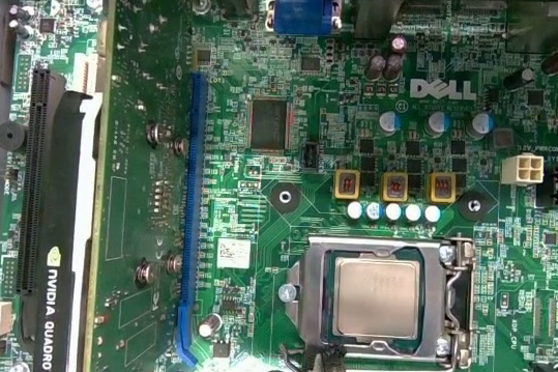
Let's figure out how wide the cpu is.
[A] 3.2 centimeters [B] 5.3 centimeters

[A]

Depth estimate for the graphics card, please.
[A] 6.0 centimeters [B] 9.7 centimeters [C] 15.7 centimeters [D] 25.4 centimeters

[B]

How far is the graphics card near column 52, row 256 to the green motherboard near column 275, row 80?
[A] 5.8 centimeters [B] 3.2 centimeters [C] 10.7 centimeters

[C]

Depth estimate for the metal-framed socket, please.
[A] 23.5 centimeters [B] 15.9 centimeters

[B]

